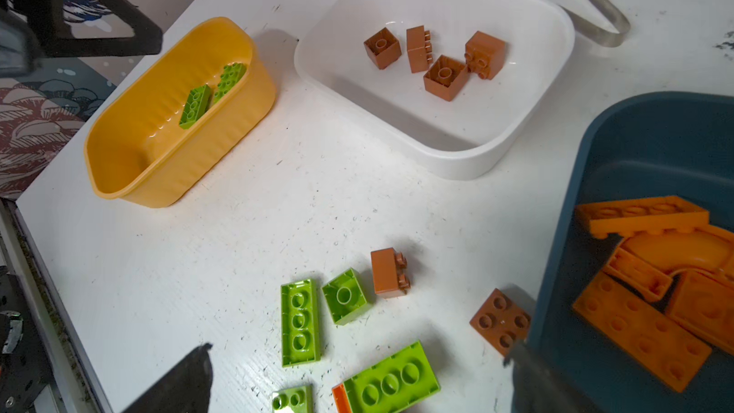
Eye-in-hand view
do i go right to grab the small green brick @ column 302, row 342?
No

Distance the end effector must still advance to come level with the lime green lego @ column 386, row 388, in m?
0.071

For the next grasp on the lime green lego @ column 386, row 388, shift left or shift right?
right

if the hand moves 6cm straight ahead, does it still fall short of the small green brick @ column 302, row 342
Yes

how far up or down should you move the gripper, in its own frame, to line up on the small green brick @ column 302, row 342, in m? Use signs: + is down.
0.144

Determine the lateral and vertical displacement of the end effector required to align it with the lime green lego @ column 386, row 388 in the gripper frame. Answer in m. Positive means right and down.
[0.018, 0.130]

